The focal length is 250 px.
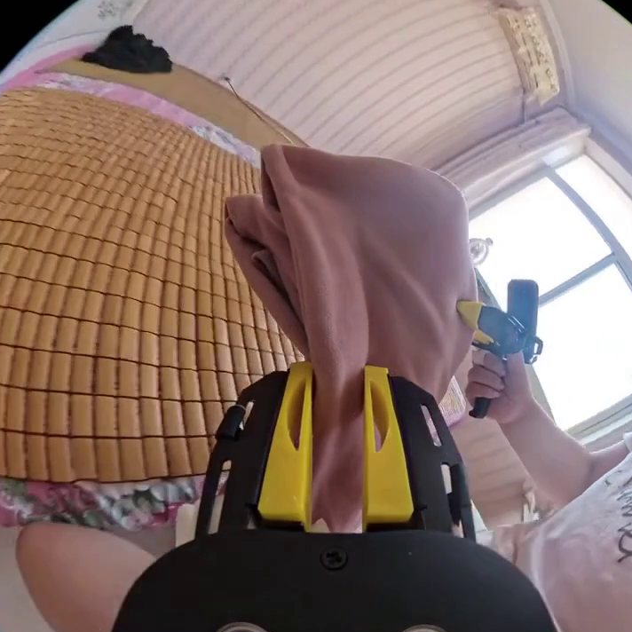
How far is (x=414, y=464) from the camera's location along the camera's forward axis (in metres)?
0.06

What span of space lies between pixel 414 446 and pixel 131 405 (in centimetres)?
28.3

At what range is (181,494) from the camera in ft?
0.69

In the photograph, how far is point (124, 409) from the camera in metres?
0.21

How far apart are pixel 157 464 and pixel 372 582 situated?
0.27m

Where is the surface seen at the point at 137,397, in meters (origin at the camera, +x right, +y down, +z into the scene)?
(-0.202, 0.079, 0.231)

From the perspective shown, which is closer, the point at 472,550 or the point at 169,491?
the point at 472,550

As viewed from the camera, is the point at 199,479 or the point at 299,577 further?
the point at 199,479

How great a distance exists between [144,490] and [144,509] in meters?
0.03

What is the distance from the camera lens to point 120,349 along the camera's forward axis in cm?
24.5

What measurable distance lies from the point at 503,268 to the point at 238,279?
7.696ft

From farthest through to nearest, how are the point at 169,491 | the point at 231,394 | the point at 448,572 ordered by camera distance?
the point at 231,394, the point at 169,491, the point at 448,572

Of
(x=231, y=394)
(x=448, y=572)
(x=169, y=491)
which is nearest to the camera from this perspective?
(x=448, y=572)

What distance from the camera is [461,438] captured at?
5.721 feet

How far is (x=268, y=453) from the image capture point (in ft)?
0.23

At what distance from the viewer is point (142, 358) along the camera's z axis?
0.26 meters

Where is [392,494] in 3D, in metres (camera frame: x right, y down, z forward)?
(0.021, 0.049, 0.055)

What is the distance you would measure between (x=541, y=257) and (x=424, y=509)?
2.60 metres

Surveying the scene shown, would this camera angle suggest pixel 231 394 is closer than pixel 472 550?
No

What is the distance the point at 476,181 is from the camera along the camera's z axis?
1.89m

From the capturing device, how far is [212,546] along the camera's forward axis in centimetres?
3.9

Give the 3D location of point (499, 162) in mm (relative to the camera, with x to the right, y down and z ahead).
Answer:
(1612, -1524, 1733)
